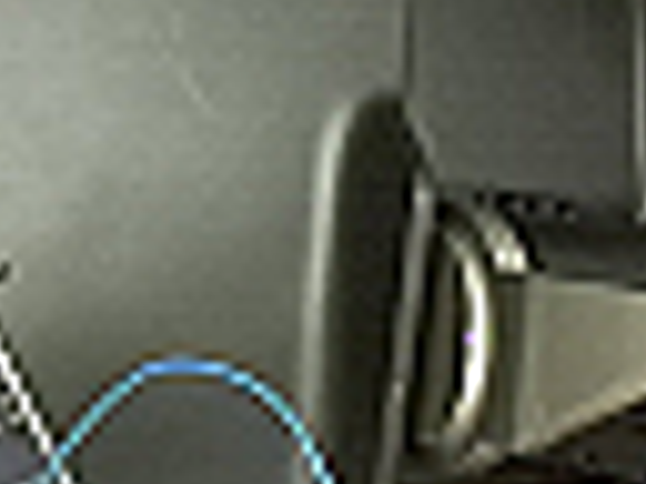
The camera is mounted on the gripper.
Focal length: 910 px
Find the distance between point [489, 75] and the camera. I need it in cm.
52.9 cm.
Depth estimate for point [529, 388], please. I need it in cm.
36.9 cm.
Depth-wise, which is further back, point [75, 287] or point [509, 45]?
Point [509, 45].
Tell me which of point [15, 236] and point [580, 297] sits nearer to the lens.
Point [580, 297].
What's the depth to point [307, 85]? I need it in cm.
45.4 cm.
